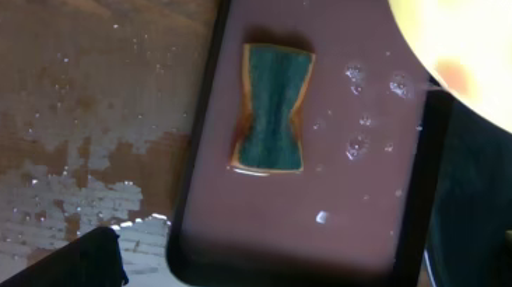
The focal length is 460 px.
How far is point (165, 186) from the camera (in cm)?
34.1
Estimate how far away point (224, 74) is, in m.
0.35
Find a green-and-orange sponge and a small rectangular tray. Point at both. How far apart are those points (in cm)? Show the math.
Green-and-orange sponge: pixel (273, 107), depth ≈ 33.1 cm
Small rectangular tray: pixel (318, 206), depth ≈ 36.2 cm
Gap in the image plane ≈ 8.7 cm
Depth gap = 36.2 - 33.1 = 3.1 cm
Total distance = √(gap in the image plane² + depth gap²) = √(8.7² + 3.1²) = 9.2 cm
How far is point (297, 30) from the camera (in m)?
0.36
